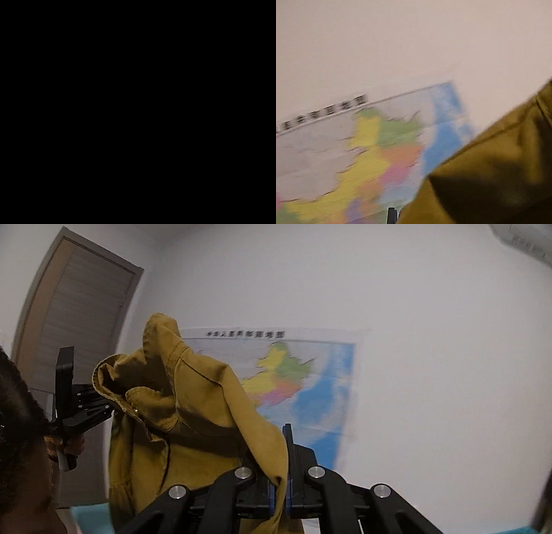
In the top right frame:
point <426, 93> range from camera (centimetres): 70
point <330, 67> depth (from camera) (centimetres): 71
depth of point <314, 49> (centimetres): 73
